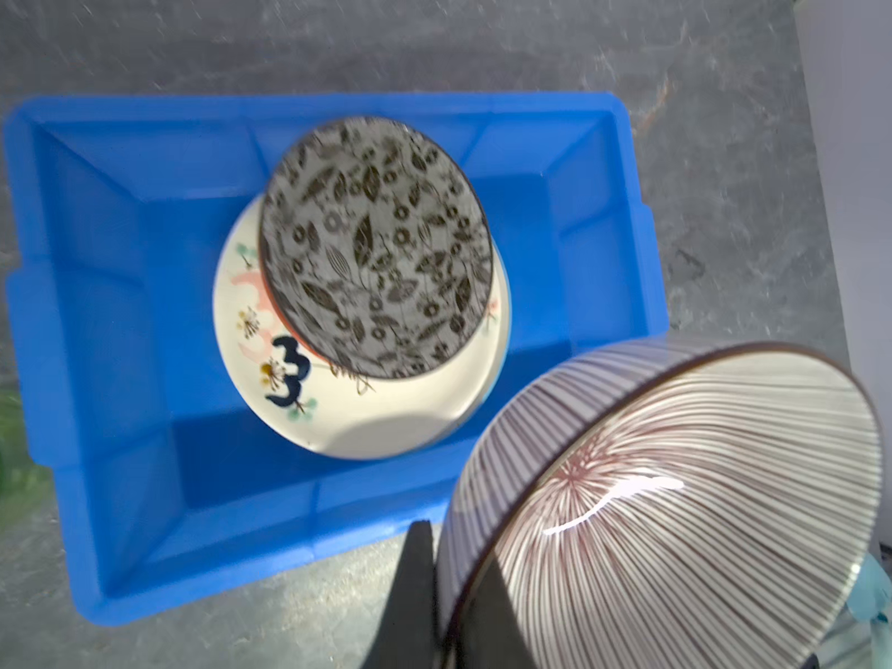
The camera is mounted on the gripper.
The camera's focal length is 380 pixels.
- Does the smaller patterned bowl at (665,498) need to be pushed right or left to be horizontally centred in the photo?
- left
- Horizontal direction for moving the smaller patterned bowl at (665,498) to the leaf-patterned bowl at (375,245)? (left/right)
- left
- Moving the painted cream plate at (353,416) horizontally to reach the blue plastic bin at (197,505): right or left?
- left
- With respect to the camera, is the smaller patterned bowl at (665,498) moved farther or closer when it's brought to the leaf-patterned bowl at (375,245)?
- farther
